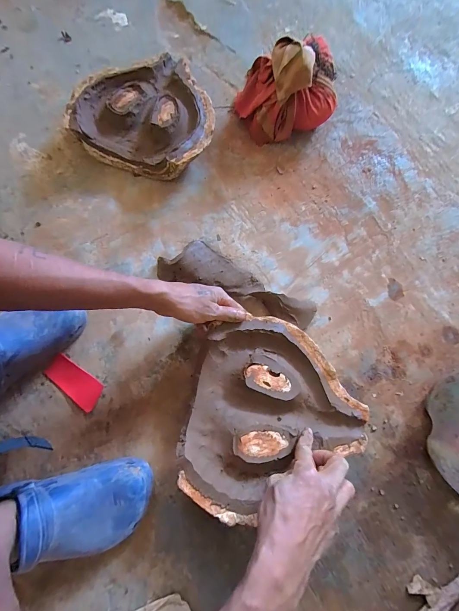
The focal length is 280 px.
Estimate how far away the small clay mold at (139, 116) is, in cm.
56.8
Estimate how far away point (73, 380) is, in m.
0.472
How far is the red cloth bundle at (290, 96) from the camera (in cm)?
54.9
